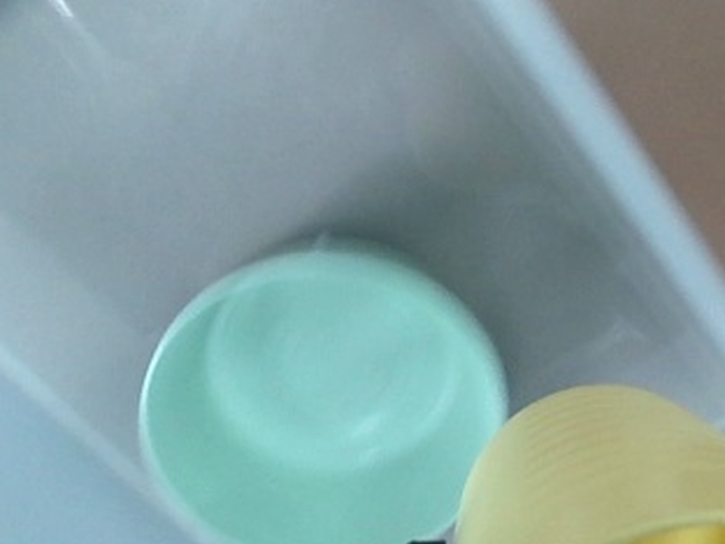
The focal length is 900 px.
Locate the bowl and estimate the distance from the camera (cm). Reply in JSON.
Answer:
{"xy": [324, 410], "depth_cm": 35.7}

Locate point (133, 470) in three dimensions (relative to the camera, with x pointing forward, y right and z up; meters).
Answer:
(0.379, -0.089, -0.079)

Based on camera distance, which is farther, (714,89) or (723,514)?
(714,89)

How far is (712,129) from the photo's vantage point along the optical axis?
0.314m

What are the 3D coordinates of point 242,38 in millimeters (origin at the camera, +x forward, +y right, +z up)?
(308, -39, 78)

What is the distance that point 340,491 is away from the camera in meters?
0.358

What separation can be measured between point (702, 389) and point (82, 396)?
9.71 inches

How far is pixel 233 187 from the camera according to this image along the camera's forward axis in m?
0.330

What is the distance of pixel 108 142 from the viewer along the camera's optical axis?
0.325 m

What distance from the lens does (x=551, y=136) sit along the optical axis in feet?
1.041

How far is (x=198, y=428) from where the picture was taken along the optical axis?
0.345 m

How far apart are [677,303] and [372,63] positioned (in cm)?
15.1

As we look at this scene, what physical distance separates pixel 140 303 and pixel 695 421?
0.739 ft

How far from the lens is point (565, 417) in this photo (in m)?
0.179

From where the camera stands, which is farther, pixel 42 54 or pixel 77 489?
pixel 77 489

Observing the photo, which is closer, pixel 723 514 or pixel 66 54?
pixel 723 514

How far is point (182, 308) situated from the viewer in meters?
0.350

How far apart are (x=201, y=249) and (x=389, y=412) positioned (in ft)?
0.309
